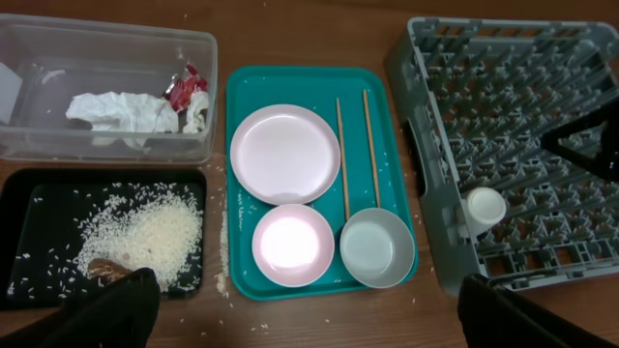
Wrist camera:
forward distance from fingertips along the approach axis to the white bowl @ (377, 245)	346 mm
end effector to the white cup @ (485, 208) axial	322 mm
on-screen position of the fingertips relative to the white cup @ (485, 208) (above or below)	below
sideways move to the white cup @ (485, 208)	right 257 mm
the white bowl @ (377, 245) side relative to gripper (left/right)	right
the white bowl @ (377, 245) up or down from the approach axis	down
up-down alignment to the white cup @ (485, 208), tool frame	down 174 mm
